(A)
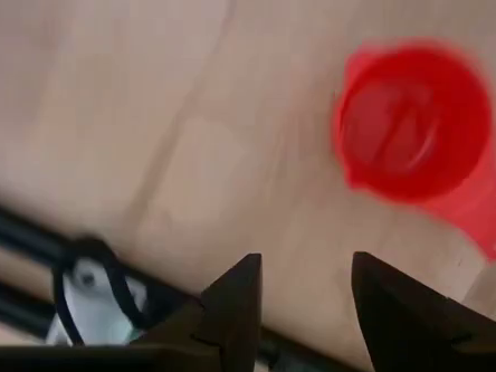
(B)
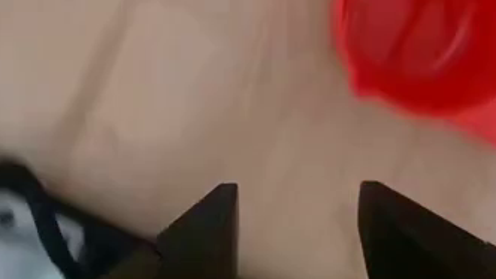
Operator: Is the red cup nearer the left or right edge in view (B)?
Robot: right
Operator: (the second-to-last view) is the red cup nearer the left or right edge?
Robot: right
